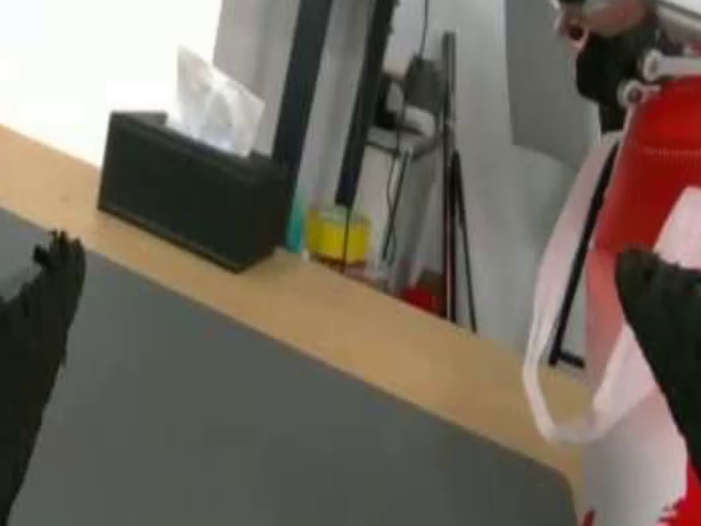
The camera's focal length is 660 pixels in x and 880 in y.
Check if the point at (419, 380) is closer to camera than the point at (80, 140). Answer: yep
Looking at this photo, what's the depth of the point at (233, 277)? Answer in a sentence. Answer: In this image, the depth of the point at (233, 277) is roughly 0.740 meters.
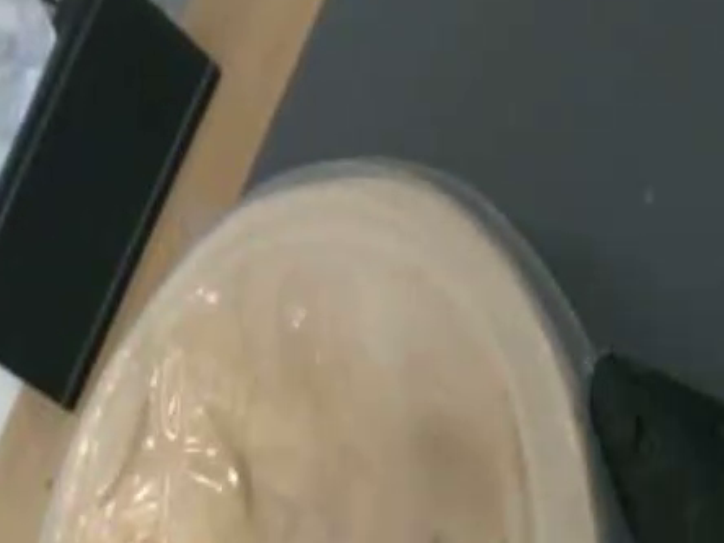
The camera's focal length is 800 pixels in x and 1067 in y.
Check if the point at (119, 496) is closer to camera than the point at (507, 98). Answer: yep
Looking at this photo, what's the depth of the point at (550, 136)? Answer in a sentence. Answer: In this image, the depth of the point at (550, 136) is roughly 0.258 meters.
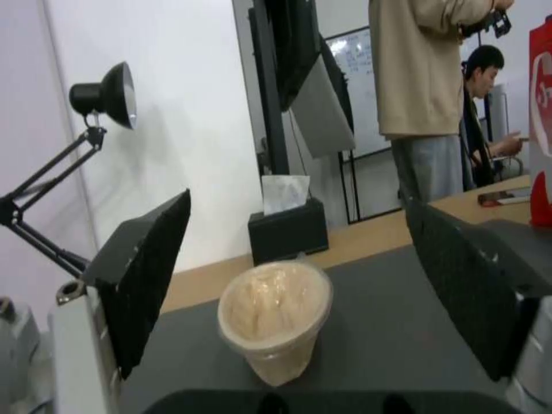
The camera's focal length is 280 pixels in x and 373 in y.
Check if the point at (172, 312) is closer to camera than the point at (286, 31). Answer: yep
Looking at this photo, what's the depth of the point at (113, 333)? Answer in a sentence. Answer: In this image, the depth of the point at (113, 333) is roughly 0.077 meters.
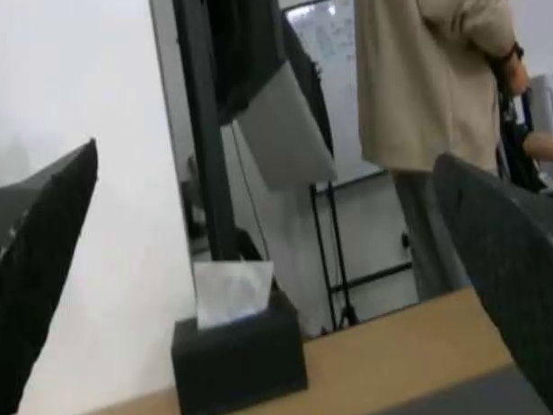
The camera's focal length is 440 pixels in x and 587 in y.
Check if the point at (320, 12) is closer to camera than the point at (13, 131). Answer: nope
Looking at this photo, what's the depth of the point at (238, 54)? Answer in a sentence. Answer: In this image, the depth of the point at (238, 54) is roughly 0.865 meters.
